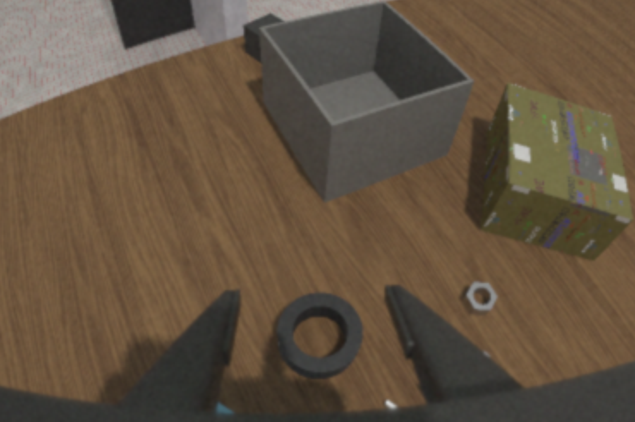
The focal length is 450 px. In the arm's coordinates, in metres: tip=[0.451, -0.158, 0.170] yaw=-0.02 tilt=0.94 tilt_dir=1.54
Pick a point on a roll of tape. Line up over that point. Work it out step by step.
Roll of tape: pixel (326, 311)
Spot straight below the gripper: (299, 403)
Gap right in the picture ≈ 0.018 m
Gap up in the picture ≈ 0.054 m
Picture right, in the arm's axes = (cos(yaw), sin(yaw)) = (cos(-0.02), sin(-0.02)) = (1.000, -0.020)
Picture up, in the arm's axes = (-sin(yaw), cos(yaw)) = (0.020, 1.000)
Move = gap right * picture right + gap up * picture up = 0.018 * (1.000, -0.020) + 0.054 * (0.020, 1.000) = (0.019, 0.054) m
New position = tip + move = (0.451, -0.158) + (0.019, 0.054) = (0.470, -0.104) m
Length of the move = sqrt(0.019^2 + 0.054^2) = 0.057 m
Already lined up (within 0.02 m)? 0.057 >= 0.02, so no
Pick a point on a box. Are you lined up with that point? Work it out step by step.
Box: pixel (553, 175)
Spot straight below the gripper: (299, 403)
Gap right in the picture ≈ 0.174 m
Gap up in the picture ≈ 0.117 m
Picture right, in the arm's axes = (cos(yaw), sin(yaw)) = (cos(-0.02), sin(-0.02)) = (1.000, -0.020)
Picture up, in the arm's axes = (-sin(yaw), cos(yaw)) = (0.020, 1.000)
Move = gap right * picture right + gap up * picture up = 0.174 * (1.000, -0.020) + 0.117 * (0.020, 1.000) = (0.176, 0.114) m
New position = tip + move = (0.451, -0.158) + (0.176, 0.114) = (0.627, -0.044) m
Length of the move = sqrt(0.176^2 + 0.114^2) = 0.210 m
Lined up (within 0.02 m)? 0.210 >= 0.02, so no
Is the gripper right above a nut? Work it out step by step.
Nut: pixel (484, 294)
Spot straight below the gripper: (299, 403)
Gap right in the picture ≈ 0.125 m
Gap up in the picture ≈ 0.062 m
Picture right, in the arm's axes = (cos(yaw), sin(yaw)) = (cos(-0.02), sin(-0.02)) = (1.000, -0.020)
Picture up, in the arm's axes = (-sin(yaw), cos(yaw)) = (0.020, 1.000)
Move = gap right * picture right + gap up * picture up = 0.125 * (1.000, -0.020) + 0.062 * (0.020, 1.000) = (0.126, 0.059) m
New position = tip + move = (0.451, -0.158) + (0.126, 0.059) = (0.577, -0.099) m
Length of the move = sqrt(0.126^2 + 0.059^2) = 0.139 m
Lined up (within 0.02 m)? 0.139 >= 0.02, so no
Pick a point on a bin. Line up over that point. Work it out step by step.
Bin: pixel (354, 81)
Spot straight below the gripper: (299, 403)
Gap right in the picture ≈ 0.060 m
Gap up in the picture ≈ 0.276 m
Picture right, in the arm's axes = (cos(yaw), sin(yaw)) = (cos(-0.02), sin(-0.02)) = (1.000, -0.020)
Picture up, in the arm's axes = (-sin(yaw), cos(yaw)) = (0.020, 1.000)
Move = gap right * picture right + gap up * picture up = 0.060 * (1.000, -0.020) + 0.276 * (0.020, 1.000) = (0.066, 0.275) m
New position = tip + move = (0.451, -0.158) + (0.066, 0.275) = (0.517, 0.117) m
Length of the move = sqrt(0.066^2 + 0.275^2) = 0.283 m
Already lined up (within 0.02 m)? 0.283 >= 0.02, so no
